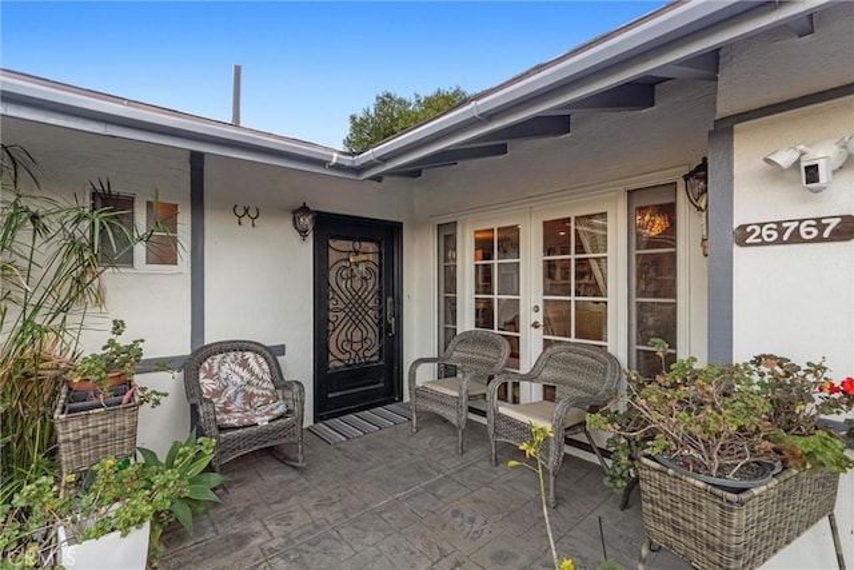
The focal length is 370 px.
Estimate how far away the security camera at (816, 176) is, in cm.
147.9
